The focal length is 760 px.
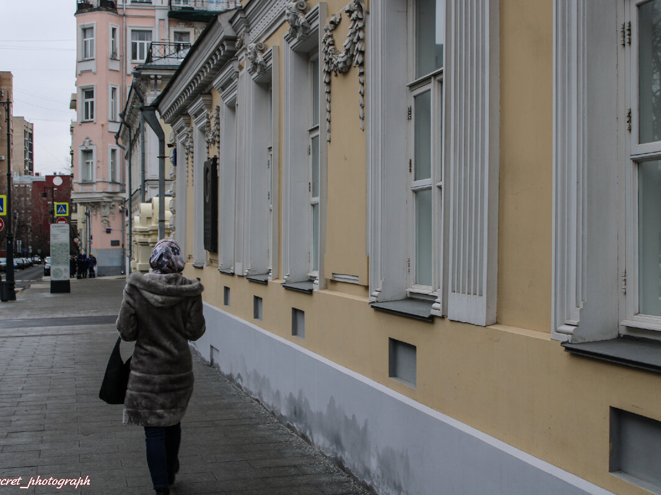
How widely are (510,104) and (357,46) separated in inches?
94.7

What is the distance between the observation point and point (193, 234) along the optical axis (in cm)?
1464

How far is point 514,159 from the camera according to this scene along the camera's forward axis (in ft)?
12.7

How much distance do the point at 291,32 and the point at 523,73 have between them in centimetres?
437

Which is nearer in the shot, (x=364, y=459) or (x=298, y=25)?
(x=364, y=459)

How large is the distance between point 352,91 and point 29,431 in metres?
4.60

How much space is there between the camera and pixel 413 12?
5.51 meters

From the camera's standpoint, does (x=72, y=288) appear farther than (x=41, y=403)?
Yes

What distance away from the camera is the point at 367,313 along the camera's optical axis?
5.80 metres

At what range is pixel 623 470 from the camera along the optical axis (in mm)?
3082

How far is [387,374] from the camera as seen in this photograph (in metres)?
5.40

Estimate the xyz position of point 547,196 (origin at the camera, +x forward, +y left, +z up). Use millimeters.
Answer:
(3611, -1035, 243)

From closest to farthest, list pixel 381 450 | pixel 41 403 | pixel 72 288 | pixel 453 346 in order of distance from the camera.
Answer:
pixel 453 346, pixel 381 450, pixel 41 403, pixel 72 288

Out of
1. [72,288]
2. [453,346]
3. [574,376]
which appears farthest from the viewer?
[72,288]

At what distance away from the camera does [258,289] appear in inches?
368

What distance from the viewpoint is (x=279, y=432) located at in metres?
7.48

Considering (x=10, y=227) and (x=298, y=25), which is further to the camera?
(x=10, y=227)

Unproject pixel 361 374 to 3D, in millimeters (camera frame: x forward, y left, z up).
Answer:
(5892, -240, -986)

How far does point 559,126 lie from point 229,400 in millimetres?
6628

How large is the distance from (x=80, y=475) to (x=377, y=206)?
3.15 metres

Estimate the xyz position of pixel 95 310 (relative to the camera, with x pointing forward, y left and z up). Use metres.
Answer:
(23.12, 7.13, -1.92)

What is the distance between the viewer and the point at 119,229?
52589 mm

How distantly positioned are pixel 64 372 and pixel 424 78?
829cm
